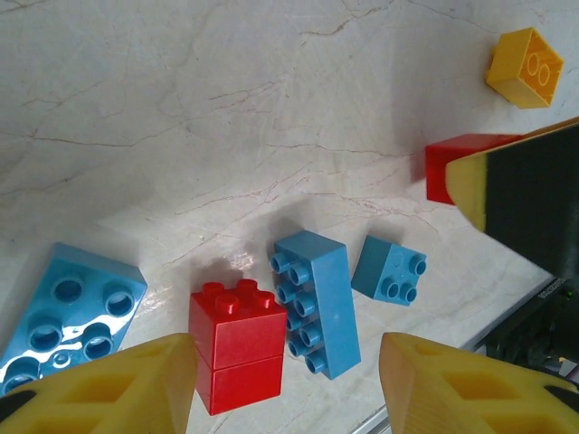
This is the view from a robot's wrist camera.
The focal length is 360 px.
Which horizontal direction in the frame leads the blue lego located at [314, 291] to the red lego located at [441, 153]?
A) left
B) right
Answer: B) right
Looking at this image, is the blue brick located at [391, 268] placed to the right or the left of the small red block located at [238, 323]?
A) right
B) left
Answer: A) right
Would the gripper, opening to 2 centimetres, be too small for the blue brick located at [391, 268]?
A) Yes
B) No
Answer: A) Yes
Is the small red block located at [238, 323] too wide relative to a 6 centimetres gripper opening?
A) No
B) Yes
Answer: A) No
